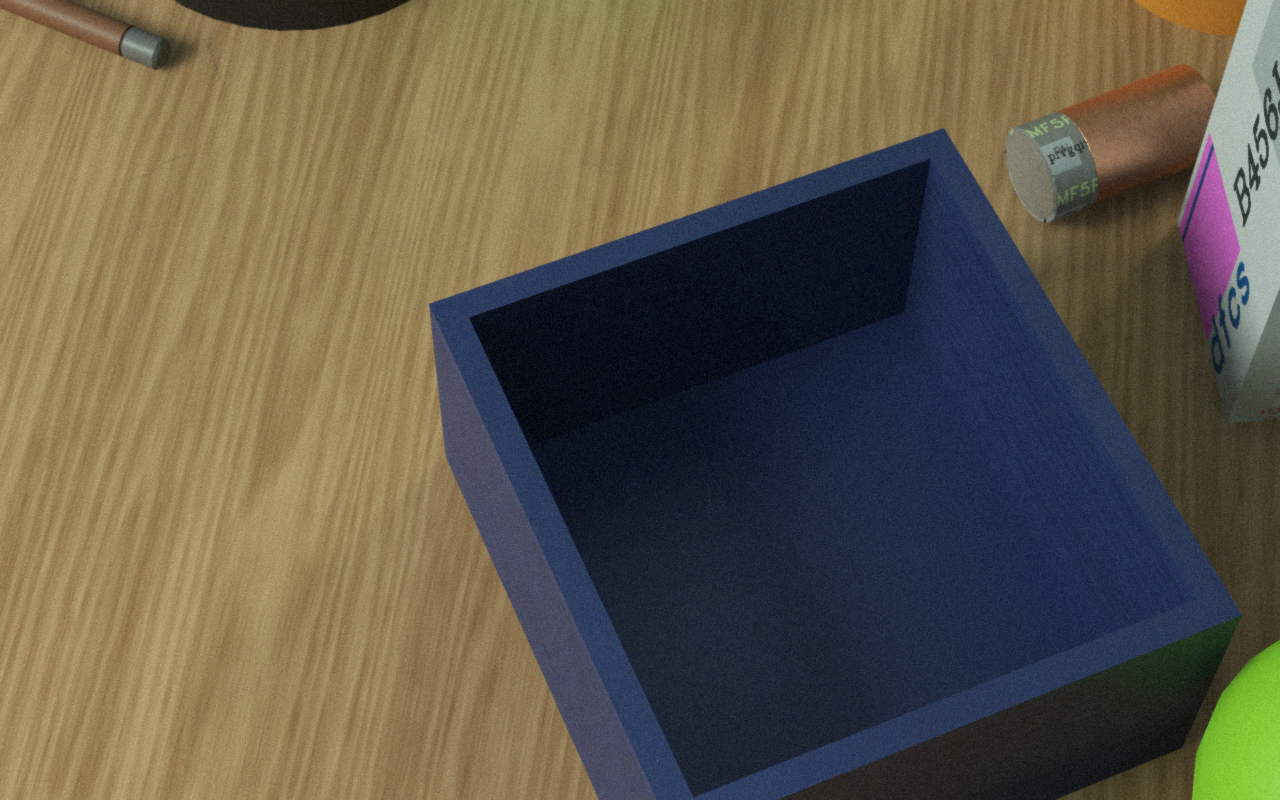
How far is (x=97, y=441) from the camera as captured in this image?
63.1 cm

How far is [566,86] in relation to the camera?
2.266ft

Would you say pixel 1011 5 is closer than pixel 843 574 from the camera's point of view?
No

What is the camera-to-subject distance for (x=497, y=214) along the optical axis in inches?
26.31

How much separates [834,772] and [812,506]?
0.381ft

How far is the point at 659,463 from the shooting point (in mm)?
625

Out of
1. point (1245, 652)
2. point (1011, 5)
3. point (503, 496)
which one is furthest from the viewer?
point (1011, 5)

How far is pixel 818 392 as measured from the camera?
63.7 centimetres

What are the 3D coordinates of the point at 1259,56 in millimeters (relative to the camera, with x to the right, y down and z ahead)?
(141, -78, 588)

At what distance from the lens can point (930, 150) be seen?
597 mm

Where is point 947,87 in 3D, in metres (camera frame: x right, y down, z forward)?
(0.083, -0.084, 0.692)

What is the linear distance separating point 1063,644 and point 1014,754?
6.0cm

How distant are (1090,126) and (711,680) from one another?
0.17m

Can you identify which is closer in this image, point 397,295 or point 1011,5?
point 397,295

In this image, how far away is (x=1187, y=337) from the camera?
65.0cm

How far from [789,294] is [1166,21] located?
15.8cm

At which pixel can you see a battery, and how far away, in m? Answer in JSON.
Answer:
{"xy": [1109, 143], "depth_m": 0.651}

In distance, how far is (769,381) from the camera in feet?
2.09
